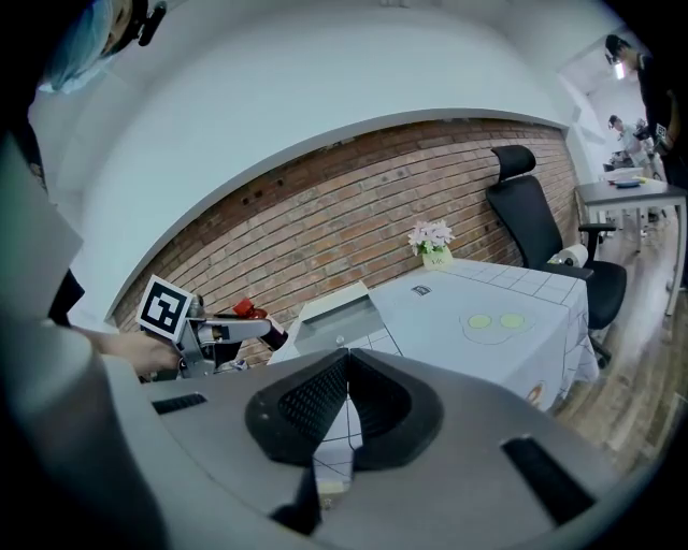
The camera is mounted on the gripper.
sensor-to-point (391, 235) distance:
722 mm
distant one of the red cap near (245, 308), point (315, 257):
point (315, 257)
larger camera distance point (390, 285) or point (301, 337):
point (390, 285)
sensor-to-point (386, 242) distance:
726 mm
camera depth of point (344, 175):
681 mm
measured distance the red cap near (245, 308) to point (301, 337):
245 mm
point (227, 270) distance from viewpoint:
736 mm
